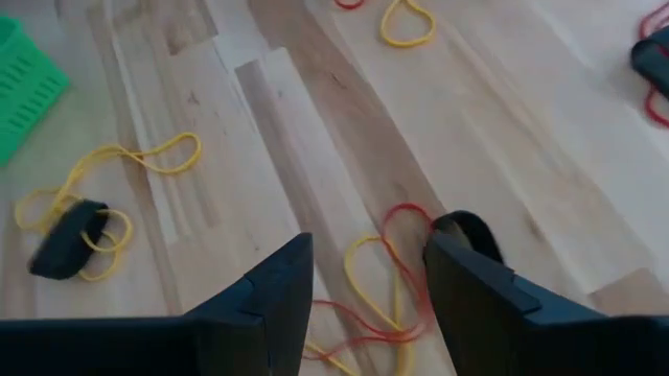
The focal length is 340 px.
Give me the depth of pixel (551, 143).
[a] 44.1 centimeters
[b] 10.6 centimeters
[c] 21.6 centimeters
c
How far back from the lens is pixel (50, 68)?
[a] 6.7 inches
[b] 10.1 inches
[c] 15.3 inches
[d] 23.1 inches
b
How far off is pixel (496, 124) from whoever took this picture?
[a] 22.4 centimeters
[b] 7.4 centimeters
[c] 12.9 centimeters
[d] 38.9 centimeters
a
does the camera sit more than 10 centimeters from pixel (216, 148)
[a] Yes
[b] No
a
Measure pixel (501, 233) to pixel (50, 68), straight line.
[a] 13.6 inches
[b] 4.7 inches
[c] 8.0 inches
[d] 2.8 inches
a
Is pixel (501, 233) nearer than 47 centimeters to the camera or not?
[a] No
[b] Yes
b
